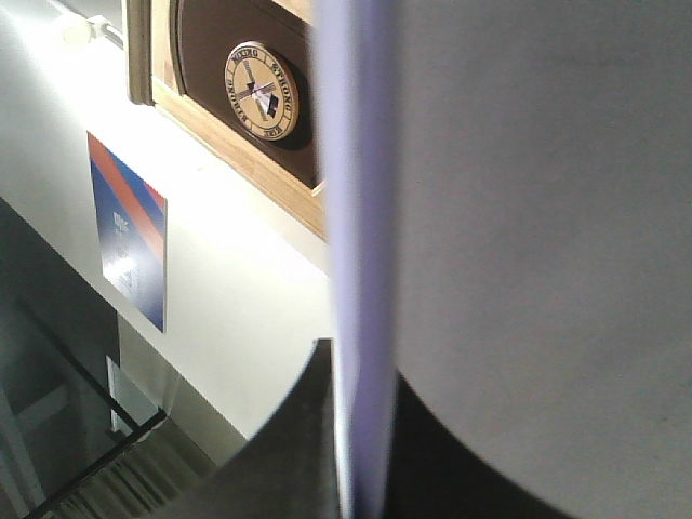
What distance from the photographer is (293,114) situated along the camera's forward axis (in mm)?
869

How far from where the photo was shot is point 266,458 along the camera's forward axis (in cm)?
7.2

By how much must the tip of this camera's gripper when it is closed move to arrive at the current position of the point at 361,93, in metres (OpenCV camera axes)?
(0.003, -0.064, 0.001)

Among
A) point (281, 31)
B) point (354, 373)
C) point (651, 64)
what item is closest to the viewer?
point (354, 373)

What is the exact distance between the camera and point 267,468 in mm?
69

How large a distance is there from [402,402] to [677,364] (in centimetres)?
36.3

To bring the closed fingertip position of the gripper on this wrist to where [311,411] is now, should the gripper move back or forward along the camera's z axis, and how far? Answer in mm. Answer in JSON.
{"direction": "back", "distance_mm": 35}

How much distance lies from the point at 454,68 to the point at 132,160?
3.576ft

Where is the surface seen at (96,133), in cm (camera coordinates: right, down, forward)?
(-62.2, -27.0, 134.4)

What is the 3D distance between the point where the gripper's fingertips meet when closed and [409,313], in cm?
37.7

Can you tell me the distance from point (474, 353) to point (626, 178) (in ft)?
0.65

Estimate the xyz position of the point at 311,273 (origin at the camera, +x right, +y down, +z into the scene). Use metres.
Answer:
(-0.070, 0.060, 1.051)

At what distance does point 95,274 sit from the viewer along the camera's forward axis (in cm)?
179.1

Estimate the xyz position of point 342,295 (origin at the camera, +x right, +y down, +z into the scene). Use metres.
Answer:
(-0.001, 0.008, 0.078)

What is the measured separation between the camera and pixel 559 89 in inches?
13.58

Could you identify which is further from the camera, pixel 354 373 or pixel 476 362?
pixel 476 362

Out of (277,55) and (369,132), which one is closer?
(369,132)

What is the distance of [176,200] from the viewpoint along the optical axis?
4.103 feet

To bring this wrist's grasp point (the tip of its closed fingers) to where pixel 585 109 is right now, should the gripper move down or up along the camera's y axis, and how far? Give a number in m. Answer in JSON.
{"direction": "up", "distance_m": 0.114}

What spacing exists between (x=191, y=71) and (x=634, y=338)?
87.6 cm

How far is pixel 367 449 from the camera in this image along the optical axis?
0.09 m

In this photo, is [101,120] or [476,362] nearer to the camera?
[476,362]

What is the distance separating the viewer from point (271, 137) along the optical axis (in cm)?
93.5

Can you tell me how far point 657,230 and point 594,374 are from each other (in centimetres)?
13.1

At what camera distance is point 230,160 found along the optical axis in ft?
3.46

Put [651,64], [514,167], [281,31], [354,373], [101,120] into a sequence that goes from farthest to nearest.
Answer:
[101,120], [281,31], [514,167], [651,64], [354,373]

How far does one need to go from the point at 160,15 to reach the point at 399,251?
770 mm
